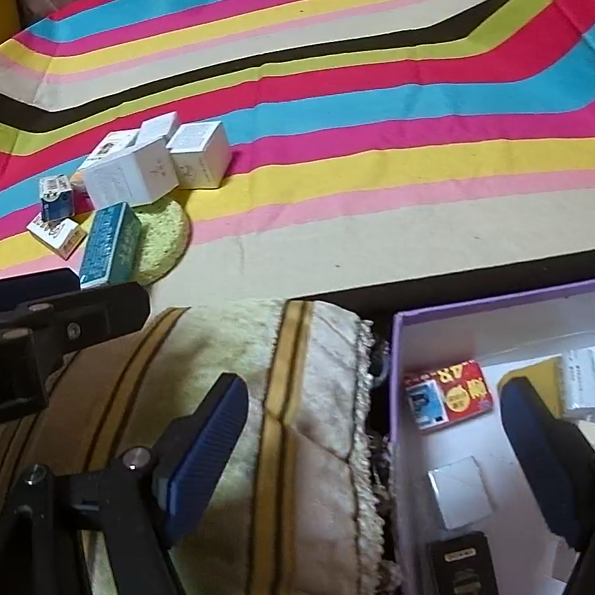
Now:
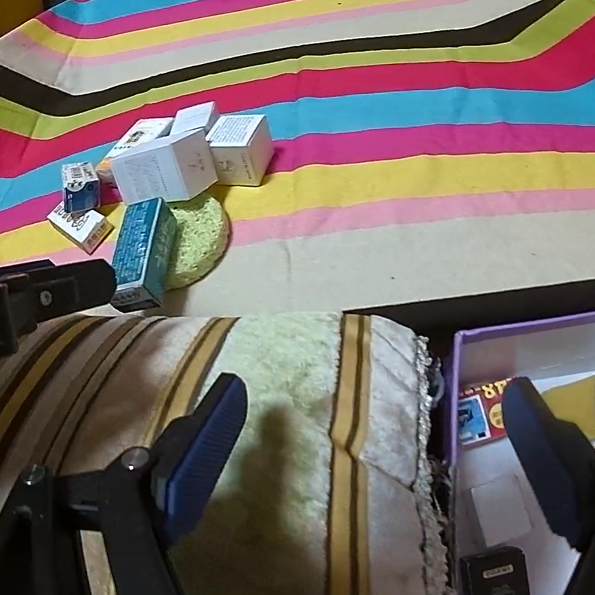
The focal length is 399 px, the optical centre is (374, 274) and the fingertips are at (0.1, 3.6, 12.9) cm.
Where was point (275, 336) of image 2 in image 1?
[220, 319]
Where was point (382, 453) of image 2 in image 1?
[315, 423]
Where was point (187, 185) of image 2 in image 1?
[149, 190]
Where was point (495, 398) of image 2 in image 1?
[451, 383]
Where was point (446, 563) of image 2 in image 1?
[383, 535]
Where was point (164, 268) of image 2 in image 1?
[128, 267]
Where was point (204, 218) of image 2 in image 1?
[166, 220]
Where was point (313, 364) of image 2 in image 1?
[251, 342]
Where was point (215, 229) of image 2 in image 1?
[175, 229]
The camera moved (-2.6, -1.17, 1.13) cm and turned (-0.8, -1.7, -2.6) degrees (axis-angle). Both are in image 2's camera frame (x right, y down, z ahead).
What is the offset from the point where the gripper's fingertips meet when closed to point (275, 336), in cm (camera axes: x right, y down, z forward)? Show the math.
Same point in image 1: (220, 319)
Lens distortion: too large to triangulate
Depth by eye ≈ 17.6 cm
Right of the camera = (x - centre x) · depth / focal length = (275 - 374) · 17.6 / 399 = -4.4 cm
Down from the camera = (y - centre y) · depth / focal length = (336 - 274) · 17.6 / 399 = 2.7 cm
Offset = (right, down, depth) - fingertips = (-4.4, 2.7, 17.6) - (0.1, 3.6, 12.9) = (-4.5, -0.9, 4.7) cm
Between the fingers? no
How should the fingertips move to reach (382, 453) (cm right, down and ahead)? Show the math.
Same point in image 1: (315, 423)
Lens distortion: too large to triangulate
Depth by eye ≈ 14.6 cm
Right of the camera ≈ 0.3 cm
Down from the camera ≈ 7.0 cm
Offset = (right, down, depth) - fingertips = (0.3, 7.0, 14.6) - (0.1, 3.6, 12.9) = (0.2, 3.4, 1.7) cm
Between the fingers? no
